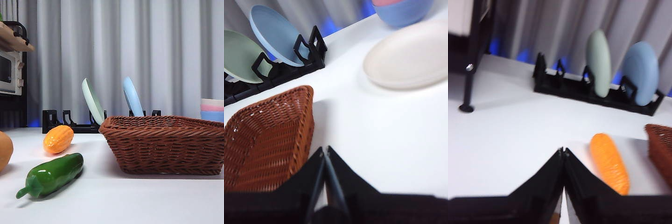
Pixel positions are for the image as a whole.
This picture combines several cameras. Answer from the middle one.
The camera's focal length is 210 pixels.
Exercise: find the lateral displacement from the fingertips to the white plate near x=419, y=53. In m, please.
0.190 m right, more or less.
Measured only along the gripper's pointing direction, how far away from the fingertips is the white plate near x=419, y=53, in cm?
32.1 cm along the approach axis.
